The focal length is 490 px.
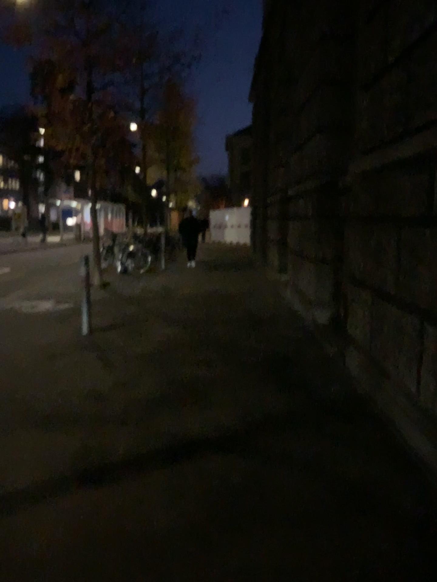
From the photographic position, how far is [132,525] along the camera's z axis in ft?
6.92

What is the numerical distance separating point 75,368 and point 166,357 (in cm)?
84

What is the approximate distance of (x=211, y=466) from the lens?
2.62 m

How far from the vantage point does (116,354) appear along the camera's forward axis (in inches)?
188

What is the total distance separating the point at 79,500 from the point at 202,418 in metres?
1.09

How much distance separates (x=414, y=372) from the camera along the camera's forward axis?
9.39ft

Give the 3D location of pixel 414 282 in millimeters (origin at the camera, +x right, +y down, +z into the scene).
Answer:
(1167, -16, 2898)

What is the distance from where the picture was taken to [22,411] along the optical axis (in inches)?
134

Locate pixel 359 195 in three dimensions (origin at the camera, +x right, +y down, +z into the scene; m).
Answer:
(1.13, -0.71, 3.89)

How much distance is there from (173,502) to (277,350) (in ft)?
8.88

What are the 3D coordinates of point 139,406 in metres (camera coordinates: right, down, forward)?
(-0.55, 0.86, 3.42)

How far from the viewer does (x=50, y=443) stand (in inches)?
114

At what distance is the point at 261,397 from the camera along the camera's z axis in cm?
359

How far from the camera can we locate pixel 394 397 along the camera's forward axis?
10.2 ft

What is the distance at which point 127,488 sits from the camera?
2400mm
